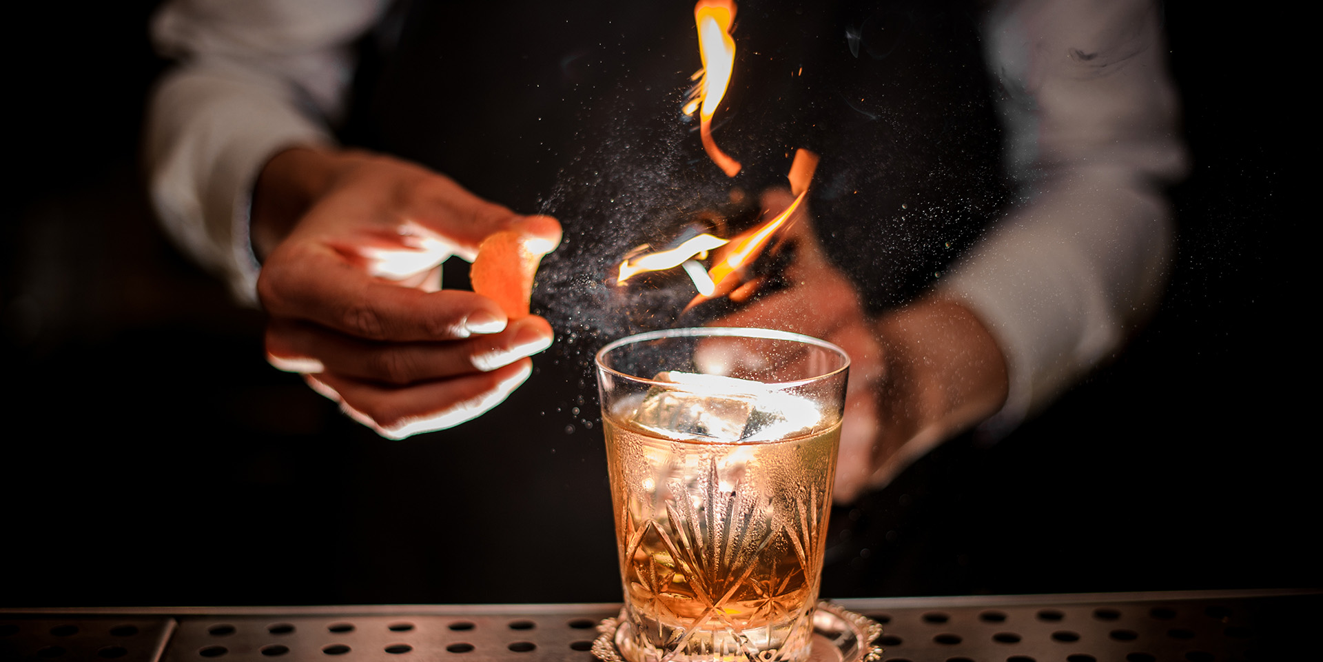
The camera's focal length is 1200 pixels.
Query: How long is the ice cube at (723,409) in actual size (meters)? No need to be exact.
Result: 0.05 meters
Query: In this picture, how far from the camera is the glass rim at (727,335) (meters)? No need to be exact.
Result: 0.40 meters
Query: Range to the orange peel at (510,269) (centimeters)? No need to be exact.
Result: 41 centimeters
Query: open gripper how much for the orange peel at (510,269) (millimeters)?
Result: 21 millimeters
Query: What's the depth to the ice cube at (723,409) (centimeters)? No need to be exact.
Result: 37 centimeters
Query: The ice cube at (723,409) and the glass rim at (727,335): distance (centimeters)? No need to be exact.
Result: 4 centimeters
